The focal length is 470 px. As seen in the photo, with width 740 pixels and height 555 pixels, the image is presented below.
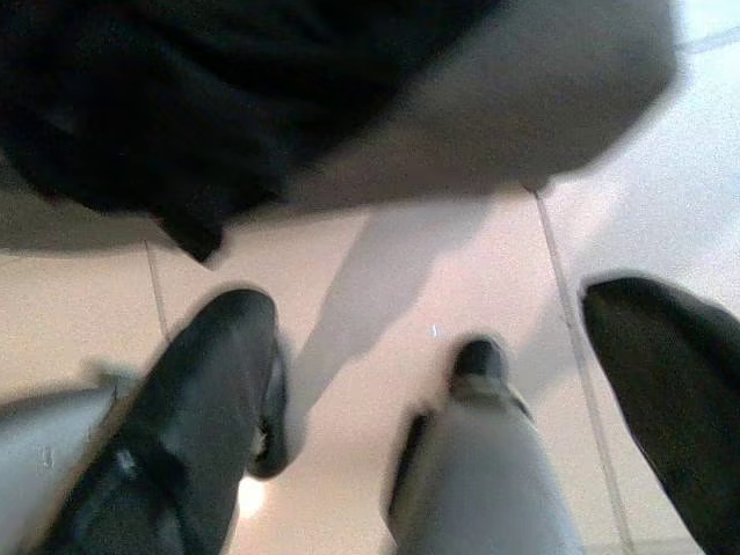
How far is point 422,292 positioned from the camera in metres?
0.650

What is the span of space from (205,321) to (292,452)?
677 mm

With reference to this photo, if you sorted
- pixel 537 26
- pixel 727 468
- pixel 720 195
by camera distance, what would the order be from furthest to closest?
1. pixel 720 195
2. pixel 537 26
3. pixel 727 468

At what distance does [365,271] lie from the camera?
66.8cm

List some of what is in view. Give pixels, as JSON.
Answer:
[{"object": "grey cushion", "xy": [520, 102]}]

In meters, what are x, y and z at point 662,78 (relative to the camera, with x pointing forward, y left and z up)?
(0.287, -0.182, 0.124)

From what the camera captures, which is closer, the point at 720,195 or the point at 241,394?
the point at 241,394

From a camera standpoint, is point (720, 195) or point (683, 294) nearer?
point (683, 294)

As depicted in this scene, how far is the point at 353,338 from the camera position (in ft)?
2.223

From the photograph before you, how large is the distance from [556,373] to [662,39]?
1.439 feet

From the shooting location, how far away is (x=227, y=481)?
0.250 ft

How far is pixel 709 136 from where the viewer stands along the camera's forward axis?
572 millimetres

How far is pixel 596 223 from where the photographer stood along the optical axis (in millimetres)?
609

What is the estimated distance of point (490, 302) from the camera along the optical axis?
2.062 ft

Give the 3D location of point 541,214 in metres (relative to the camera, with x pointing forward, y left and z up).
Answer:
(0.610, -0.223, 0.082)

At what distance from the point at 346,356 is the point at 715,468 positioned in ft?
2.052

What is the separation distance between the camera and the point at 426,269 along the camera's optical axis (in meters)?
0.649

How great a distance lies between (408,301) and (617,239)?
0.943 ft
